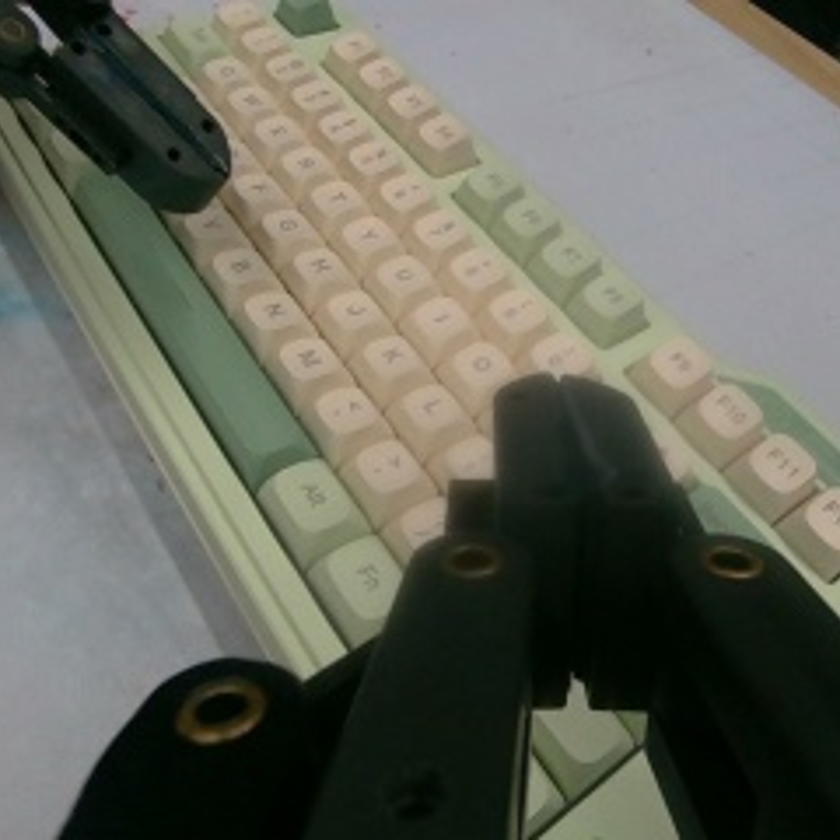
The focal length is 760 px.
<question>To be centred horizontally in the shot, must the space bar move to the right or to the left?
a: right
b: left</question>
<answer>a: right</answer>
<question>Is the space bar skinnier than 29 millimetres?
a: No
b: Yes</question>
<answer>b: Yes</answer>
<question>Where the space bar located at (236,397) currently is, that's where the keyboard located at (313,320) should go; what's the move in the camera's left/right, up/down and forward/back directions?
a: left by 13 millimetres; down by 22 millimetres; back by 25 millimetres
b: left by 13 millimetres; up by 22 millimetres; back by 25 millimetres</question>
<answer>a: left by 13 millimetres; down by 22 millimetres; back by 25 millimetres</answer>
